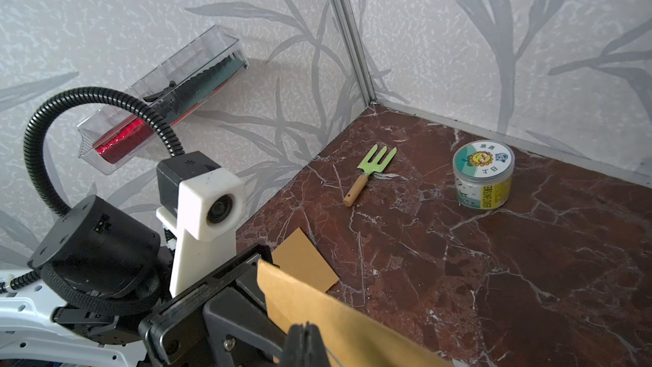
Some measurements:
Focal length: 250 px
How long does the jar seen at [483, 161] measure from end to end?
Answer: 0.113 m.
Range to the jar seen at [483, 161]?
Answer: 0.416 m.
